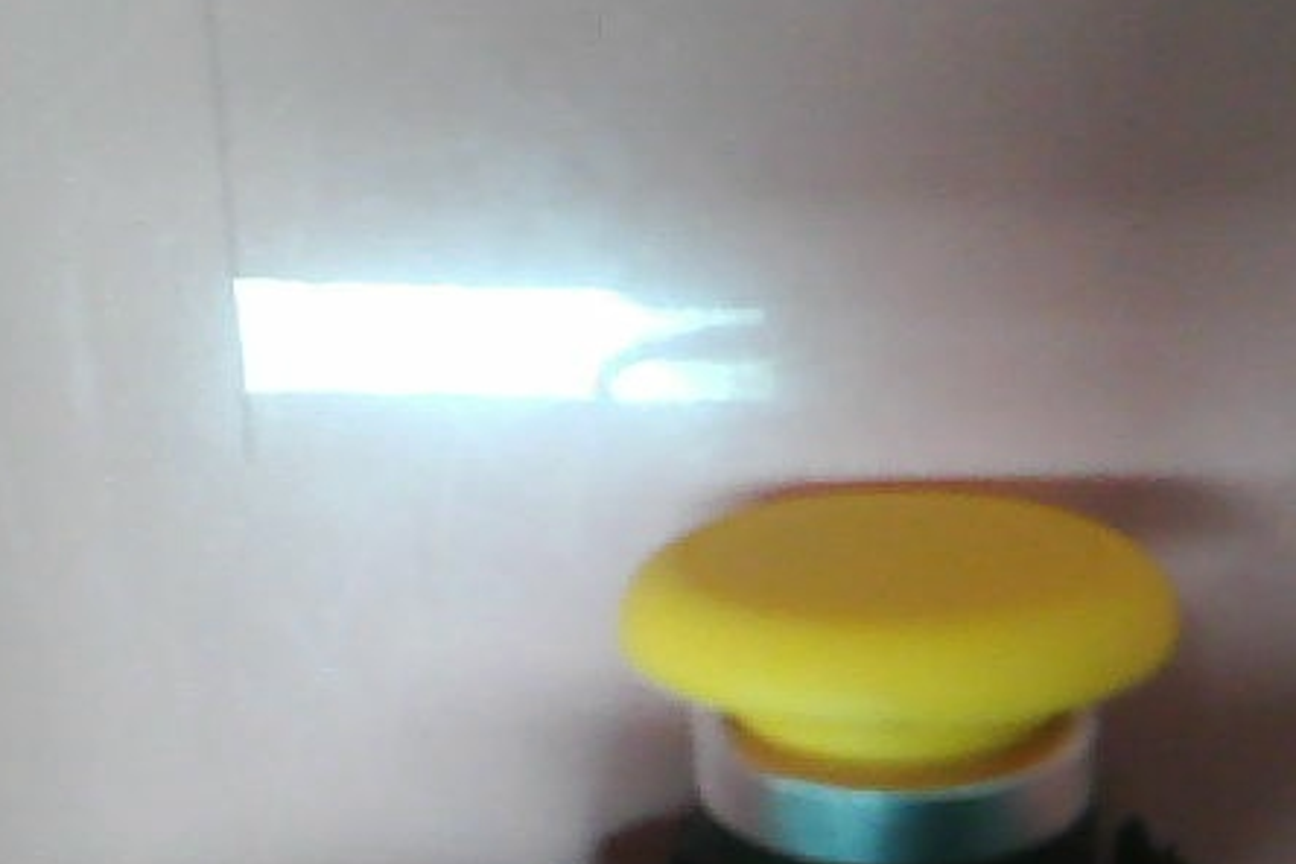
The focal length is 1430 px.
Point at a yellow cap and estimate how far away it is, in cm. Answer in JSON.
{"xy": [874, 629], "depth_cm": 9.5}
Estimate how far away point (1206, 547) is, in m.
0.125
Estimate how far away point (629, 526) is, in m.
0.125
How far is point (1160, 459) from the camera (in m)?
0.123
